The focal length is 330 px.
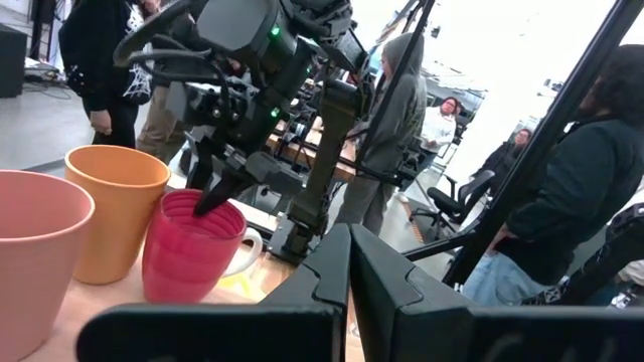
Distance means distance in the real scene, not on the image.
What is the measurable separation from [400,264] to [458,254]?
29.26 inches

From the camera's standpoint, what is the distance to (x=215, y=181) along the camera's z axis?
0.341 m

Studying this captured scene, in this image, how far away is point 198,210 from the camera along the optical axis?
1.144 feet

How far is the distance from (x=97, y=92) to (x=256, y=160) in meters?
1.347

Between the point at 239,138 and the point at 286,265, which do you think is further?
the point at 286,265

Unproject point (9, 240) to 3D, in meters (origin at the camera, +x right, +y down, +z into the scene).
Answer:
(-0.178, 0.032, 0.182)

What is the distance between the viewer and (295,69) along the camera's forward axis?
301mm

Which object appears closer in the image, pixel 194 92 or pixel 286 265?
pixel 194 92

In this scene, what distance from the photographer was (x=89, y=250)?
300mm

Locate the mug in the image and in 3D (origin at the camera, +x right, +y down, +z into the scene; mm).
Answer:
[191,246], at (-121, 58, 295)

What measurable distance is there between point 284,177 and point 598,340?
31.0 cm

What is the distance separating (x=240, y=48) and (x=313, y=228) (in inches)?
20.80

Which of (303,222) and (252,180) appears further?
(303,222)

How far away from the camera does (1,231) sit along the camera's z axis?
0.776 feet

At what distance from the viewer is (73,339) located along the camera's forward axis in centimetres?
26.9

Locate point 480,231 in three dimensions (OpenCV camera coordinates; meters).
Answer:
(0.339, 0.105, 0.705)

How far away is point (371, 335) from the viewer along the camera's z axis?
77 millimetres

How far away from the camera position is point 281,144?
72.13 inches
